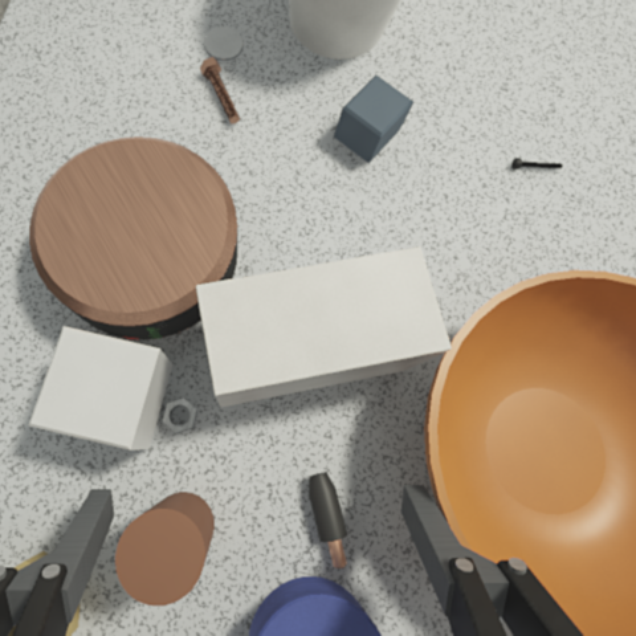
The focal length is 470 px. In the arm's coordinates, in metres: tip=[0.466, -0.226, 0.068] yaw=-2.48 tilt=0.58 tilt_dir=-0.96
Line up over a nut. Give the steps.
Nut: at (171, 408)
Going straight down, the gripper lands at: (255, 493)
Offset right in the image: about -0.036 m
Offset up in the image: about 0.035 m
Image right, in the arm's axes = (cos(yaw), sin(yaw)) = (cos(-2.48), sin(-2.48)) = (-0.789, -0.614)
Image up, in the arm's axes = (-sin(yaw), cos(yaw)) = (0.614, -0.789)
Move = offset right * image right + offset up * image up = -0.036 * (-0.789, -0.614) + 0.035 * (0.614, -0.789) = (0.050, -0.006) m
Goal = tip + move = (0.466, -0.226) + (0.050, -0.006) = (0.516, -0.232) m
Length of the move = sqrt(0.050^2 + (-0.006)^2) = 0.050 m
Lined up to begin with (within 0.02 m)? 0.050 >= 0.02, so no
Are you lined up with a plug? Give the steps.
Plug: at (327, 516)
Going straight down, the gripper lands at: (255, 493)
Offset right in the image: about 0.028 m
Offset up in the image: about -0.008 m
Image right, in the arm's axes = (cos(yaw), sin(yaw)) = (cos(-2.48), sin(-2.48)) = (-0.789, -0.614)
Image up, in the arm's axes = (-sin(yaw), cos(yaw)) = (0.614, -0.789)
Move = offset right * image right + offset up * image up = 0.028 * (-0.789, -0.614) + (-0.008) * (0.614, -0.789) = (-0.027, -0.011) m
Goal = tip + move = (0.466, -0.226) + (-0.027, -0.011) = (0.439, -0.237) m
Length of the move = sqrt((-0.027)^2 + (-0.011)^2) = 0.029 m
Lined up (within 0.02 m)? 0.029 >= 0.02, so no
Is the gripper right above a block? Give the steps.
Block: at (319, 325)
Going straight down, the gripper lands at: (255, 493)
Offset right in the image: about 0.021 m
Offset up in the image: about 0.060 m
Image right, in the arm's axes = (cos(yaw), sin(yaw)) = (cos(-2.48), sin(-2.48)) = (-0.789, -0.614)
Image up, in the arm's axes = (-sin(yaw), cos(yaw)) = (0.614, -0.789)
Move = offset right * image right + offset up * image up = 0.021 * (-0.789, -0.614) + 0.060 * (0.614, -0.789) = (0.020, -0.060) m
Goal = tip + move = (0.466, -0.226) + (0.020, -0.060) = (0.486, -0.286) m
Length of the move = sqrt(0.020^2 + (-0.060)^2) = 0.063 m
Lined up (within 0.02 m)? 0.063 >= 0.02, so no
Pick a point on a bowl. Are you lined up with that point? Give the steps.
Bowl: at (620, 457)
Going straight down, the gripper lands at: (255, 493)
Offset right in the image: about 0.159 m
Offset up in the image: about 0.012 m
Image right, in the arm's axes = (cos(yaw), sin(yaw)) = (cos(-2.48), sin(-2.48)) = (-0.789, -0.614)
Image up, in the arm's axes = (-sin(yaw), cos(yaw)) = (0.614, -0.789)
Move = offset right * image right + offset up * image up = 0.159 * (-0.789, -0.614) + 0.012 * (0.614, -0.789) = (-0.118, -0.107) m
Goal = tip + move = (0.466, -0.226) + (-0.118, -0.107) = (0.348, -0.333) m
Length of the move = sqrt((-0.118)^2 + (-0.107)^2) = 0.159 m
Lined up (within 0.02 m)? 0.159 >= 0.02, so no
